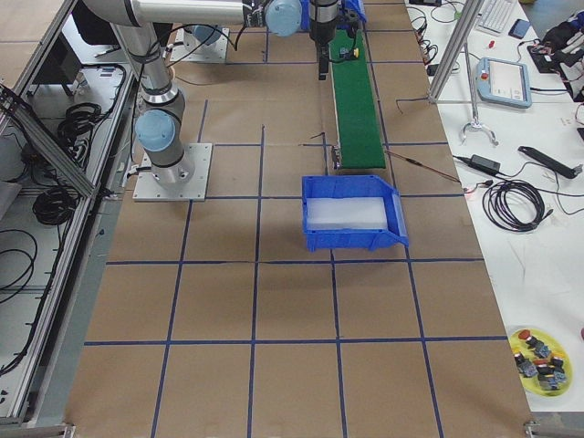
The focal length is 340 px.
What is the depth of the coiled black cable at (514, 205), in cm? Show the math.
Edges: (483, 205), (544, 205)
True span ≈ 21.2 cm
Span in pixels = 544 - 483 = 61 px
Distance from the camera = focal length * true span / span in pixels = 340 * 21.2 / 61 = 118.2 cm
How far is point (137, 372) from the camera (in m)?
0.91
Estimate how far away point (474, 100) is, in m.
1.49
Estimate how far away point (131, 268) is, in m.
1.05
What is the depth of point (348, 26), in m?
0.89
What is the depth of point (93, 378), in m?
0.90
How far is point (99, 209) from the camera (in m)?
2.09
